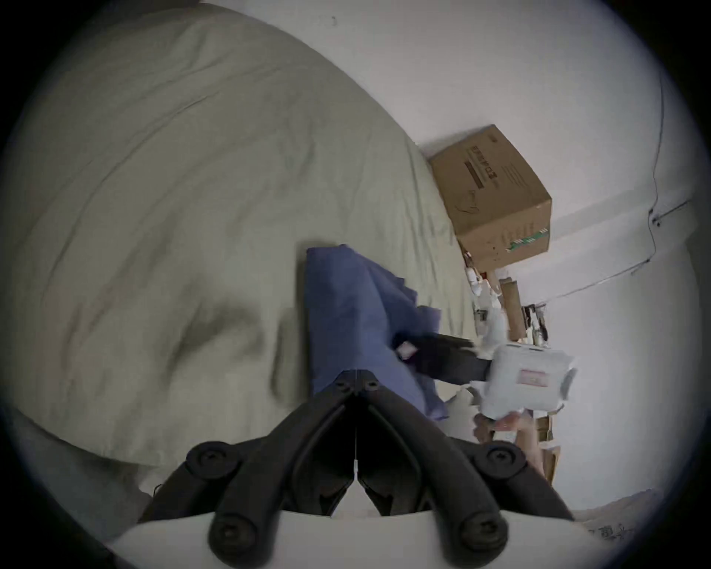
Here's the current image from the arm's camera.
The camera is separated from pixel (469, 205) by 85.0 cm.
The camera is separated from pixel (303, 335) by 16.6 cm.
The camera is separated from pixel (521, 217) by 69.7 cm.
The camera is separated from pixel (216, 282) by 12.5 cm.
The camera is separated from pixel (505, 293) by 148.5 cm.
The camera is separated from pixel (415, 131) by 92.6 cm.
